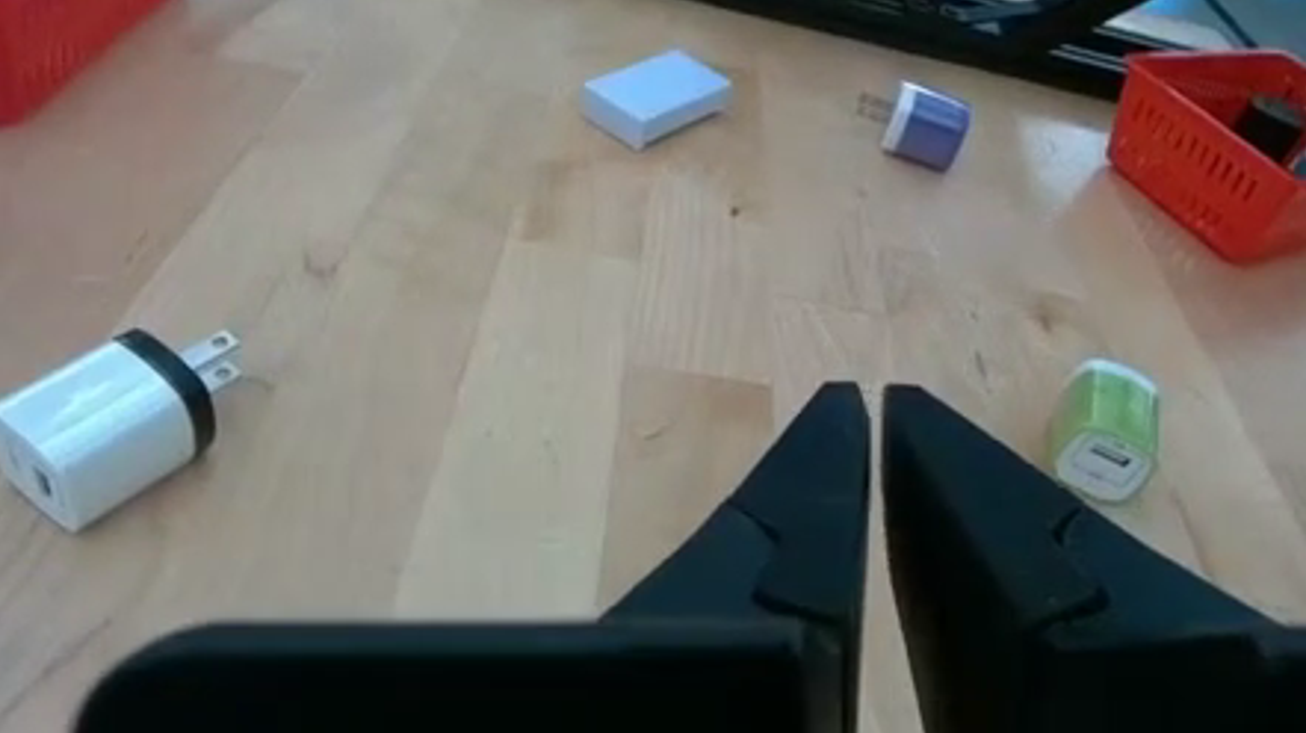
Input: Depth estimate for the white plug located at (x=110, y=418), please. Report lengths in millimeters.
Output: Around 208 millimeters.
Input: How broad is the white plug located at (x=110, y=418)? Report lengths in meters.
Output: Best guess: 0.033 meters.
